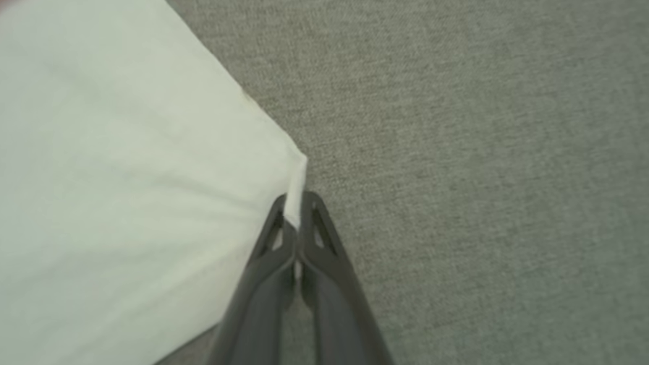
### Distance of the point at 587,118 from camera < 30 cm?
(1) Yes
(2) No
(1) Yes

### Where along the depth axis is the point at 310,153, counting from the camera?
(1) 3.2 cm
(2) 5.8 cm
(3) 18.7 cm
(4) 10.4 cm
(4) 10.4 cm

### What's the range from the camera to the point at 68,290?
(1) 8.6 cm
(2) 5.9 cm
(1) 8.6 cm

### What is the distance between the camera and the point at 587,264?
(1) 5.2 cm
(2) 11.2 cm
(2) 11.2 cm

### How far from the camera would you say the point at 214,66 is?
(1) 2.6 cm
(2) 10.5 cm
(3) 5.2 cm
(2) 10.5 cm

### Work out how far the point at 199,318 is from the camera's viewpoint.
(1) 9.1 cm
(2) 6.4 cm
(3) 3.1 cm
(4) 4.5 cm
(1) 9.1 cm

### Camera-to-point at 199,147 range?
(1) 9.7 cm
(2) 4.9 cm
(1) 9.7 cm

